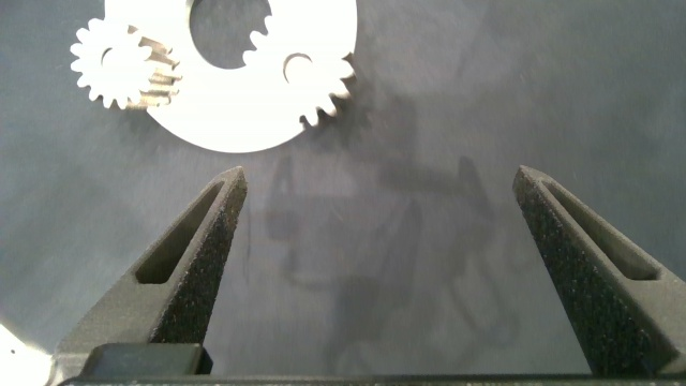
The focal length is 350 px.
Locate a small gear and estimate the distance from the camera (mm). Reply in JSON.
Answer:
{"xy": [113, 65], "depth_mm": 168}

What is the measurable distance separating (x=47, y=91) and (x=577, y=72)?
1.004ft

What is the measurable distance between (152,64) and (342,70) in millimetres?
94

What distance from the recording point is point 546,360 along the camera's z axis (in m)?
0.22

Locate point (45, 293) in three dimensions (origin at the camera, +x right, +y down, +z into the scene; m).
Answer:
(-0.212, 0.070, 0.242)

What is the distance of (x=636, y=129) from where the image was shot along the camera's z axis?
186 millimetres

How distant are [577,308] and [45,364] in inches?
13.32

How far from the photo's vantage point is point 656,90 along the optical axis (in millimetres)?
181

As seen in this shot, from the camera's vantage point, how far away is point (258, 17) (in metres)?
0.19

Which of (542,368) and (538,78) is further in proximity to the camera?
(542,368)

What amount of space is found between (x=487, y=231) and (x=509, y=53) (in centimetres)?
9.9

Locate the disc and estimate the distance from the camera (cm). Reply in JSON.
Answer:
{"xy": [232, 107], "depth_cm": 19.4}

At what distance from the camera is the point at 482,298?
0.21 meters

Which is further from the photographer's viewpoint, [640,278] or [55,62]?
[55,62]

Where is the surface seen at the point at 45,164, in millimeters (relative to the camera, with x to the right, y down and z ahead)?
(-194, -19, 221)

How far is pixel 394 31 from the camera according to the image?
186 mm

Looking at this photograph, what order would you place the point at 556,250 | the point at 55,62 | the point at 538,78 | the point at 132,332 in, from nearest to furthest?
the point at 132,332 → the point at 556,250 → the point at 538,78 → the point at 55,62

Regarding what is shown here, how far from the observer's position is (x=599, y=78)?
183 mm

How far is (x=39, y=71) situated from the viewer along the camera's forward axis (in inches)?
8.22
